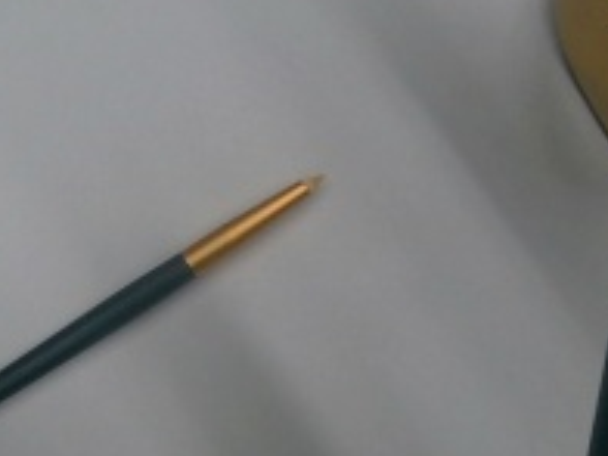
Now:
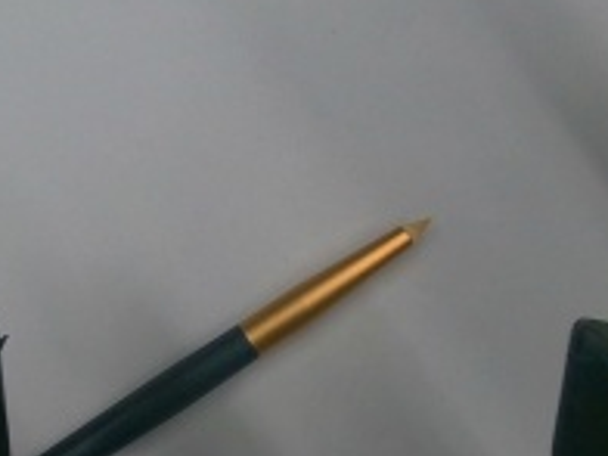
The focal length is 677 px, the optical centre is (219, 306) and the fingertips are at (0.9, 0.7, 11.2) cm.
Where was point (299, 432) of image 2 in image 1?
[237, 337]
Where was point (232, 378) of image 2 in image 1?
[176, 292]
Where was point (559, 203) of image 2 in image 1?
[421, 167]
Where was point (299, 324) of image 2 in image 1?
[226, 251]
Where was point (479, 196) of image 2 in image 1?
[360, 159]
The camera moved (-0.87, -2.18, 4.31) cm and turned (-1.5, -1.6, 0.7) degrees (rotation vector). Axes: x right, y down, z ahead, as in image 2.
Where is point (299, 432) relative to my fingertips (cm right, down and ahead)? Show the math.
Same point in image 1: (237, 337)
Lens distortion: small
Without the rotation = (237, 337) rotated by (1.5, 1.6, -0.7) degrees = (256, 319)
Disparity in y = 319 - 432 = -113 px
Pixels from centre = 319 - 306 = 13 px
Depth = (focal length × move down - pixels from centre × move ahead) / disparity = (677 × (-2.18) - 13 × 4.31) / (-113) = (-1475.86 - 56.03) / (-113) = -1531.89 / (-113) = 13.6 cm
Right of the camera = (x - centre x) × depth / focal length = (299 - 219) × 13.6 / 677 = 1.6 cm
Down from the camera = (y - centre y) × depth / focal length = (432 - 306) × 13.6 / 677 = 2.5 cm
Offset = (right, down, depth) - fingertips = (1.6, 2.5, 13.6) - (0.9, 0.7, 11.2) = (0.7, 1.8, 2.4) cm
Between the fingers? no
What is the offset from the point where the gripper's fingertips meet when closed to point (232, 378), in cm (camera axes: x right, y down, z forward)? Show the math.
Same point in image 1: (176, 292)
Lens distortion: small
Without the rotation = (176, 292) rotated by (1.5, 1.6, -0.7) degrees = (195, 275)
Disparity in y = 275 - 378 = -103 px
Pixels from centre = 275 - 306 = -31 px
Depth = (focal length × move down - pixels from centre × move ahead) / disparity = (677 × (-2.18) - (-31) × 4.31) / (-103) = (-1475.86 - (-133.61)) / (-103) = -1342.25 / (-103) = 13.0 cm
Right of the camera = (x - centre x) × depth / focal length = (232 - 219) × 13.0 / 677 = 0.2 cm
Down from the camera = (y - centre y) × depth / focal length = (378 - 306) × 13.0 / 677 = 1.4 cm
Offset = (right, down, depth) - fingertips = (0.2, 1.4, 13.0) - (0.9, 0.7, 11.2) = (-0.7, 0.7, 1.8) cm
Between the fingers? no
